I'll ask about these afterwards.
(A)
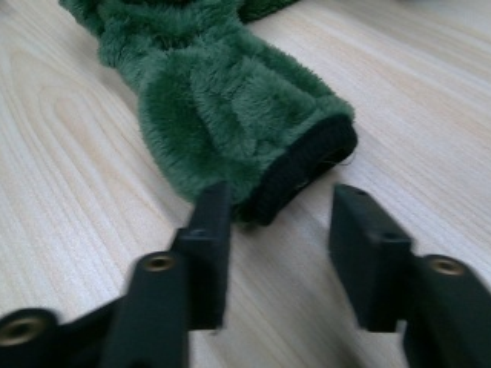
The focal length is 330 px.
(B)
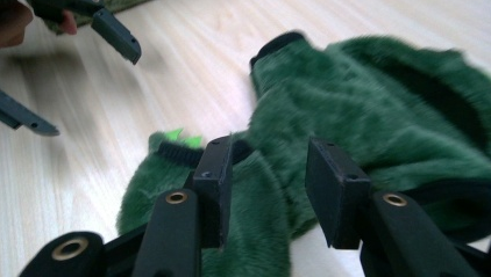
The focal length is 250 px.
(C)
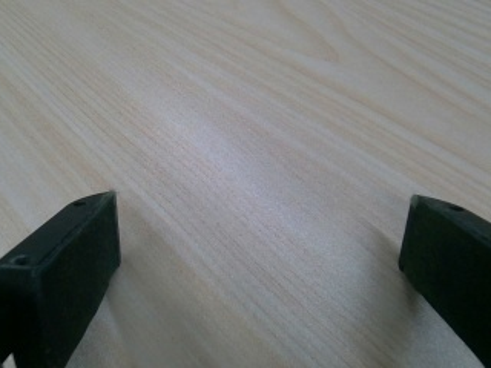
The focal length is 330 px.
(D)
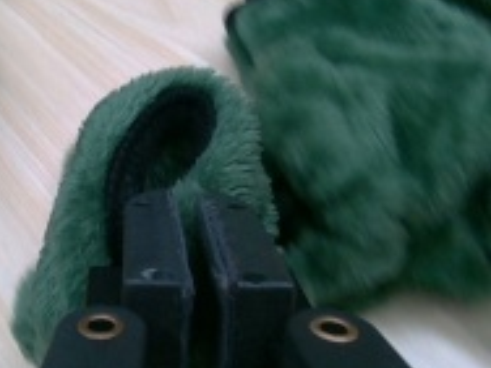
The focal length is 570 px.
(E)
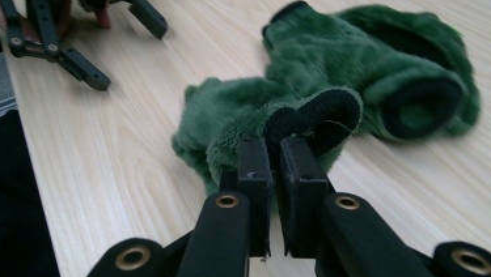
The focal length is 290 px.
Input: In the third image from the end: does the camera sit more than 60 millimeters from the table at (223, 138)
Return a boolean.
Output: True
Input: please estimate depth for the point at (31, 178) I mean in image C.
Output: Estimated at 111 millimeters.
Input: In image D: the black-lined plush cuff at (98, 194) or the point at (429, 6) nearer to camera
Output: The black-lined plush cuff at (98, 194) is the nearer one.
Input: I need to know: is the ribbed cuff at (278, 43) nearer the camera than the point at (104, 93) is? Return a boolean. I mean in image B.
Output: True
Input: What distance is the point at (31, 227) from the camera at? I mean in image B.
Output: Approximately 164 millimeters.
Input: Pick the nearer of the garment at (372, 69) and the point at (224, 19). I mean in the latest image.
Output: The garment at (372, 69) is nearer the lens.
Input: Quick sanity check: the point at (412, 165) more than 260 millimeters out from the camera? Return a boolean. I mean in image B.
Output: False
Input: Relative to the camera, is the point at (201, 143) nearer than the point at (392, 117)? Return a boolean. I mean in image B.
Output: False
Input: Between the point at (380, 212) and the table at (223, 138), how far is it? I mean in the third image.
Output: About 60 millimeters, straight-line.
